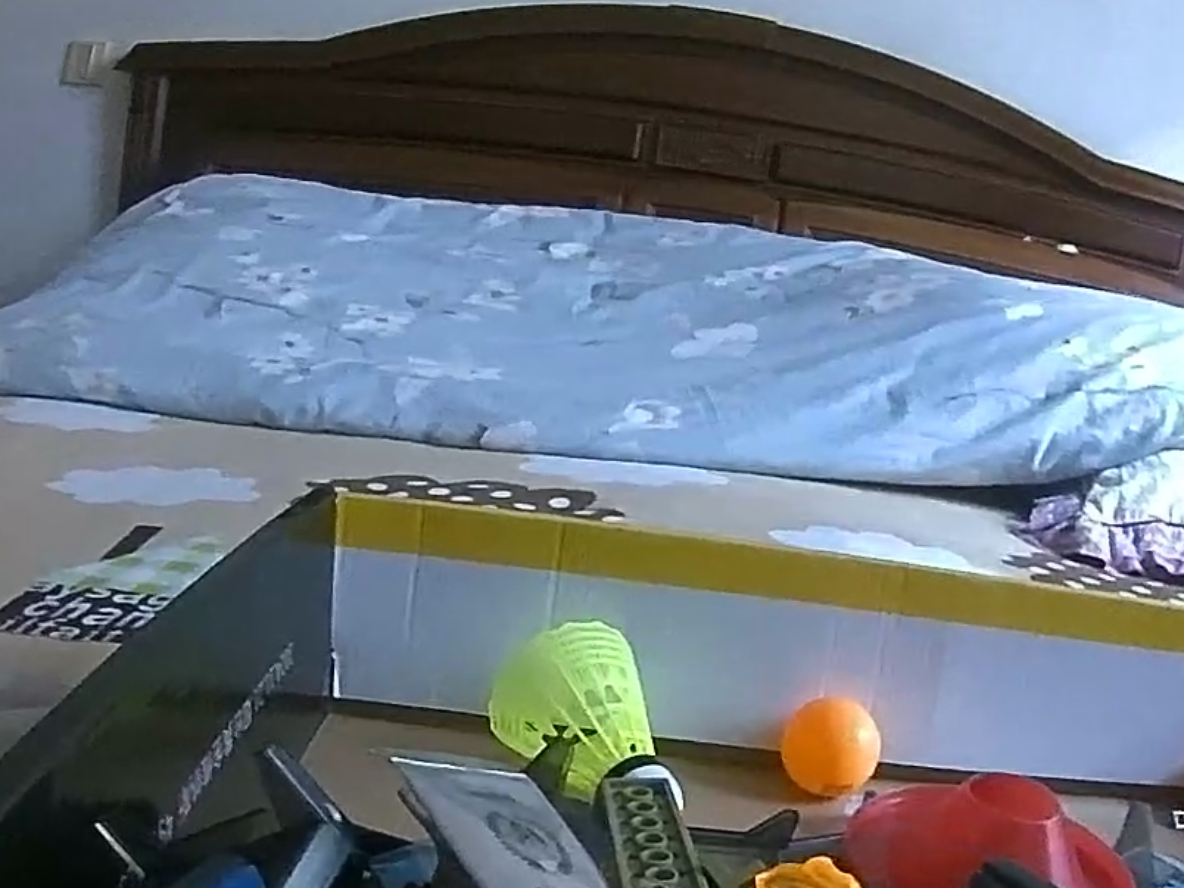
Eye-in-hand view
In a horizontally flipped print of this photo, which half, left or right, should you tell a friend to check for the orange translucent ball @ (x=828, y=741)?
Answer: left
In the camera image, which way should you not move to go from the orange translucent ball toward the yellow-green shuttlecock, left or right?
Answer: right
